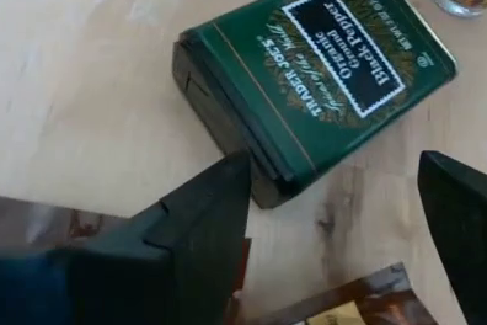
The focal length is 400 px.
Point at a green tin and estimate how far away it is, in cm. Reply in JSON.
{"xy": [308, 68], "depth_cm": 12.1}
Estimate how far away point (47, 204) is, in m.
0.11
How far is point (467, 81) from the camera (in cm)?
18.7
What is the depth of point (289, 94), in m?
0.12
